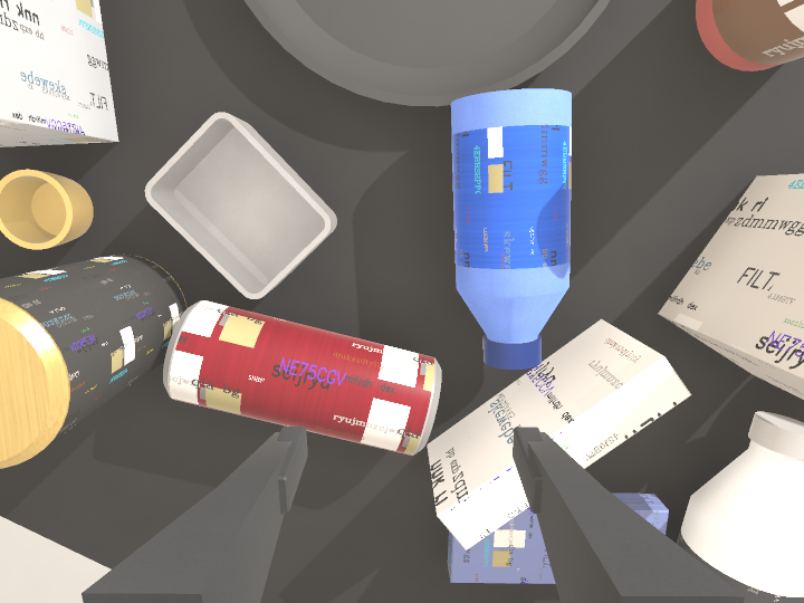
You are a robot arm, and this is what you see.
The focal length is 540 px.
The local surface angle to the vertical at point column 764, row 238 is 0°.
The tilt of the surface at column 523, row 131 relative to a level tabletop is 1°.
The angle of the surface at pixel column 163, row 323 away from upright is 0°.
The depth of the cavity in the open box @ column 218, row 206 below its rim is 3 cm.
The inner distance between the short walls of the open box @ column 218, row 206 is 7 cm.
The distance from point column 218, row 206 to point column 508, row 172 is 16 cm.
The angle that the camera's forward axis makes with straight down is 11°.
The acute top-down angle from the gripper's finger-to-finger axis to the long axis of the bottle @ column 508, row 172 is 88°.
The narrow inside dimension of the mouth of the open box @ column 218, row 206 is 5 cm.
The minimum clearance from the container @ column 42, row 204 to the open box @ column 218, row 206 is 4 cm.
